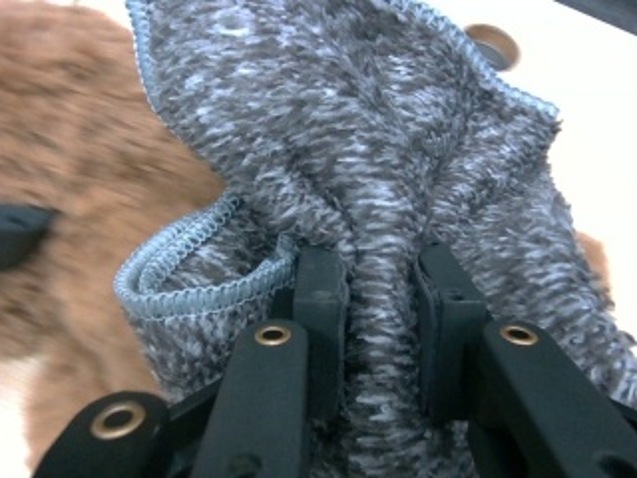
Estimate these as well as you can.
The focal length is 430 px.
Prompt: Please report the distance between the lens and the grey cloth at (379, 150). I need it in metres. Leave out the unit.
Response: 0.095

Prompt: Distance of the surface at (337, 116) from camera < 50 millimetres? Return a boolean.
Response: false

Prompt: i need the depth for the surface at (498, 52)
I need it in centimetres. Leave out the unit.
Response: 32.0

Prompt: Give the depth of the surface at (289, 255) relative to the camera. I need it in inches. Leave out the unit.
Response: 3.8

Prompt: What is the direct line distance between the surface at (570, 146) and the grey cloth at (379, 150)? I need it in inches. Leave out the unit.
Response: 9.8

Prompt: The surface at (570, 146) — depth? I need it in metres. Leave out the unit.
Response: 0.285

